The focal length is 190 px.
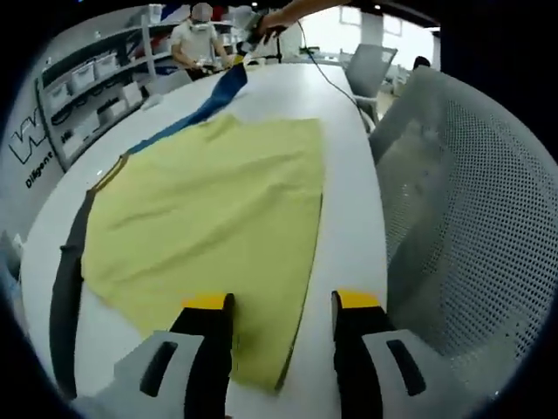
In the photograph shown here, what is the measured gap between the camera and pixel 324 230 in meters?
0.158

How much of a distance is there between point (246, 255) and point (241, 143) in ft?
0.602

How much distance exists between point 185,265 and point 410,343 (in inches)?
6.28

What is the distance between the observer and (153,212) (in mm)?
175

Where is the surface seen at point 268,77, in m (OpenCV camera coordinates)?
(-0.072, -0.646, 0.741)

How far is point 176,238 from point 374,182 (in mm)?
220

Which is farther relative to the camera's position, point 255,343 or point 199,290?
point 199,290

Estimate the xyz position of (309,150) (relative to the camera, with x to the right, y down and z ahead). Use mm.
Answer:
(37, -79, 240)

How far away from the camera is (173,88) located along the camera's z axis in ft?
3.375

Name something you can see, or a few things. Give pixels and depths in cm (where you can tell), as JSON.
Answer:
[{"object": "white table", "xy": [349, 236], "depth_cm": 15.3}, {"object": "long blue sleeve", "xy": [224, 92], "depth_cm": 42.6}, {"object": "dark template", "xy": [65, 288]}, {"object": "grey mesh chair", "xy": [461, 219]}]

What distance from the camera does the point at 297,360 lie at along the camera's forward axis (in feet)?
0.296

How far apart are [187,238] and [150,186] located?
125 millimetres

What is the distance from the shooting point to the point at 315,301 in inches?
4.64

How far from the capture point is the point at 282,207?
0.572 feet

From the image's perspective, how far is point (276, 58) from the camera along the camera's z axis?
62.56 inches

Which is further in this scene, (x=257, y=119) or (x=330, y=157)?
(x=257, y=119)

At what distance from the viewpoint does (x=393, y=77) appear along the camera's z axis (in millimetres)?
3059
